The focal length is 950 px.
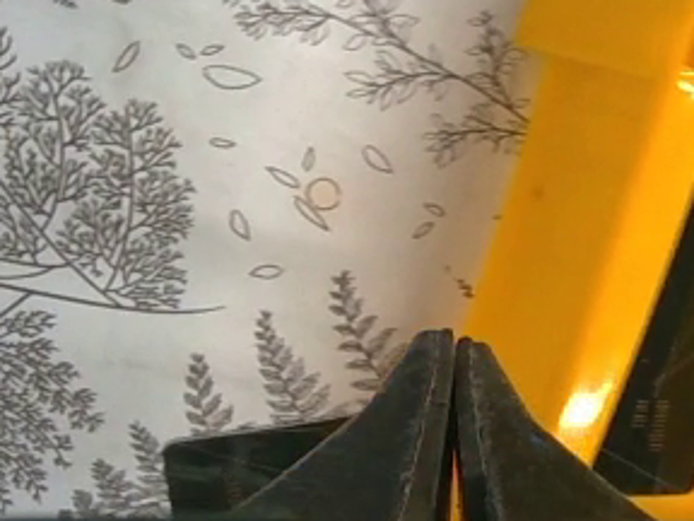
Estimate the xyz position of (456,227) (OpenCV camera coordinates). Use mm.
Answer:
(26, -8, 220)

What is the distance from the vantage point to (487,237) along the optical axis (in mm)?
221

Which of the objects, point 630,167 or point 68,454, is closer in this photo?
point 630,167

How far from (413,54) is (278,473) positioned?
103mm

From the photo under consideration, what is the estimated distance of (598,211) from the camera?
15.1cm

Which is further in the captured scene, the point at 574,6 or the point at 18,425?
the point at 18,425

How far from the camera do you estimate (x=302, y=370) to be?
0.224m

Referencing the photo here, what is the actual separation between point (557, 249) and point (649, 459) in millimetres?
98

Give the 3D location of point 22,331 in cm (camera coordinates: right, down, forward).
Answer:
(-6.8, 1.5, 21.1)

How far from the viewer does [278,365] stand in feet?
0.729

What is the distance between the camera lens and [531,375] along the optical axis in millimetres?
165

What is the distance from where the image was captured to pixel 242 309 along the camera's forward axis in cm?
21.7

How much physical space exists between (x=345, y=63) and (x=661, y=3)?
0.262 ft

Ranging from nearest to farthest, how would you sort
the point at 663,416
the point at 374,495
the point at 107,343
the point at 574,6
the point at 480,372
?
the point at 374,495
the point at 480,372
the point at 574,6
the point at 107,343
the point at 663,416

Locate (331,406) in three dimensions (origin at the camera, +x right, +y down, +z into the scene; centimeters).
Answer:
(-0.3, 3.5, 22.7)

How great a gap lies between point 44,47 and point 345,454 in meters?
0.130

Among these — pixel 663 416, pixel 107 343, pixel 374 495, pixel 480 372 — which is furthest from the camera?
pixel 663 416

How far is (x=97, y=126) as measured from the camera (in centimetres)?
20.1

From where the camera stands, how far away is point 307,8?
0.657 feet

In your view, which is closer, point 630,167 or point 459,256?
point 630,167

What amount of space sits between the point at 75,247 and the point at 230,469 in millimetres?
62

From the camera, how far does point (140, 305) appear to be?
21.3 cm

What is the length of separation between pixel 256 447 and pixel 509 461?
0.461 feet
